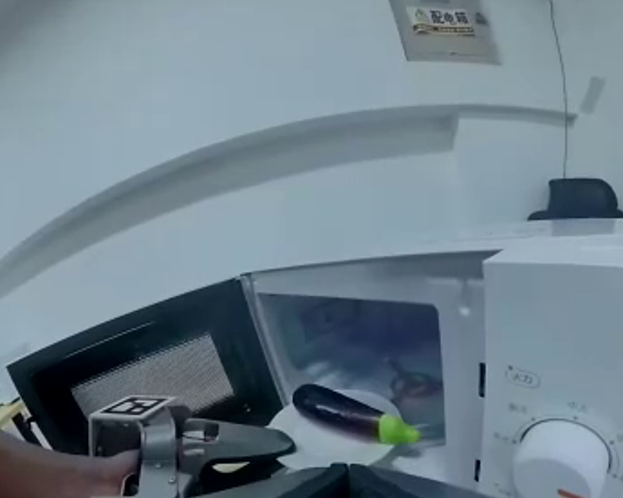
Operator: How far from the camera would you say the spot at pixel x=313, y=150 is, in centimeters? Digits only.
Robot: 119.2
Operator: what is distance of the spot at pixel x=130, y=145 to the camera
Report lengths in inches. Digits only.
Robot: 42.4
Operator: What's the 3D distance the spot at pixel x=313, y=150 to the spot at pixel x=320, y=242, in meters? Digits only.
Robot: 0.393
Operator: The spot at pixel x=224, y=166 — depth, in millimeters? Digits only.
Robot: 1205
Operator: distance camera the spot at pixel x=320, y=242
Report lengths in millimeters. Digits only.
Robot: 1208
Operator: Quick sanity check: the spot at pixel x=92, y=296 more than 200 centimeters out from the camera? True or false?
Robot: False.
